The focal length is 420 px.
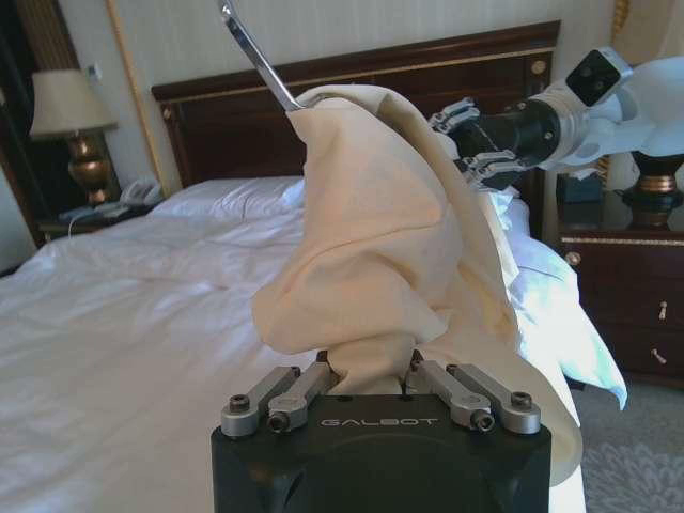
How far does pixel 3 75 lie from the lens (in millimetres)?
2988

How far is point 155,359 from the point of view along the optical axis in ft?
2.862

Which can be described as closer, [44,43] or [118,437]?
[118,437]

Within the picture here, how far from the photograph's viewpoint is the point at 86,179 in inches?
94.47

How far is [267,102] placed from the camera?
2.038 m

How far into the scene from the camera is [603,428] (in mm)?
1322

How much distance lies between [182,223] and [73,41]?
64.35 inches

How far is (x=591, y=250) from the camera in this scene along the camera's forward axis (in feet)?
4.149

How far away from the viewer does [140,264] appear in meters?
1.341

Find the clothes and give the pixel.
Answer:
[385, 236]

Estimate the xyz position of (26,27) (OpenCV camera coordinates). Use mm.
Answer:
(-1880, -1391, 2472)

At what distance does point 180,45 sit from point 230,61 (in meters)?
0.310

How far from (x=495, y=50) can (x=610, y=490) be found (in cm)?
148.6

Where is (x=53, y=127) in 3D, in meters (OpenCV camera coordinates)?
(-1.527, -0.709, 2.193)

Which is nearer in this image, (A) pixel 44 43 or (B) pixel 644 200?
(B) pixel 644 200

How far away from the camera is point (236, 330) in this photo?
36.98 inches

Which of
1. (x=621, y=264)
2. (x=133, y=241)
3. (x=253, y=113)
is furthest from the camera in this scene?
(x=253, y=113)

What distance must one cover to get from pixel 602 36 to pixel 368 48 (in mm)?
884
